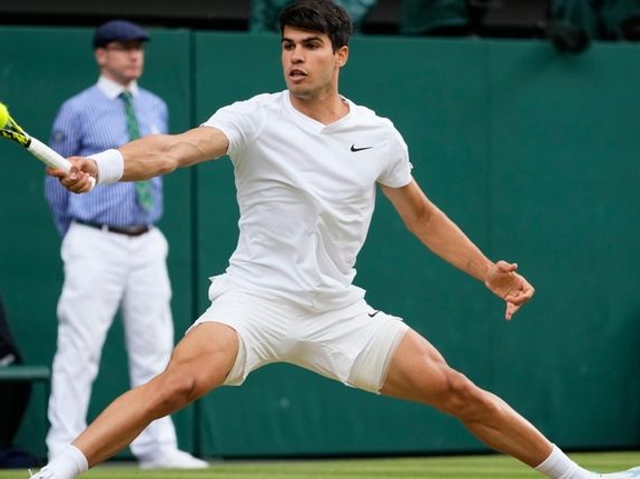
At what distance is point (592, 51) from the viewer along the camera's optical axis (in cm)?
2438

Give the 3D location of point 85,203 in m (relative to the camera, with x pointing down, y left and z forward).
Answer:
(-0.22, 1.46, 20.56)

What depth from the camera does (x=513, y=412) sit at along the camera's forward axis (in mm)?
13501

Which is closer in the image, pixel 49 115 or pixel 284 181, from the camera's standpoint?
pixel 284 181

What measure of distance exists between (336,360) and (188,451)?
9560 millimetres

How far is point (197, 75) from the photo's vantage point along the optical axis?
23024 millimetres

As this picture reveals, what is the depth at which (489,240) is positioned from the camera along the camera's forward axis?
941 inches

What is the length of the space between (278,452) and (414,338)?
31.8 ft

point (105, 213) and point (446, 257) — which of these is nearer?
point (446, 257)

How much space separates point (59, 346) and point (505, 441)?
7.43 metres

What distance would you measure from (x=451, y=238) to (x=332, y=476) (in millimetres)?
4774

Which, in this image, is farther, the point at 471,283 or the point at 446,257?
the point at 471,283

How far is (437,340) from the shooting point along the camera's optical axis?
23.7 metres

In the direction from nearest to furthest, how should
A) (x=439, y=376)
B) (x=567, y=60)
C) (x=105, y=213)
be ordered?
(x=439, y=376), (x=105, y=213), (x=567, y=60)

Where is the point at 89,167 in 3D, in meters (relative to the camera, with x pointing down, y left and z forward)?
(-0.26, 0.81, 11.70)

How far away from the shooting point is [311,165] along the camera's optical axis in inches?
535

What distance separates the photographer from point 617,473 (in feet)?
46.2

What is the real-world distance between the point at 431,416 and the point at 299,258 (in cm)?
1030

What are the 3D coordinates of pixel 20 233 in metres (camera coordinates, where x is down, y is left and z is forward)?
(-0.04, 2.04, 22.48)

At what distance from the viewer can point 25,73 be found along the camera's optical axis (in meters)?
22.5

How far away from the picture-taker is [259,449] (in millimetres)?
23044

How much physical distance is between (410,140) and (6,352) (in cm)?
358

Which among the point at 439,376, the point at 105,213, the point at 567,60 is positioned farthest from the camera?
the point at 567,60
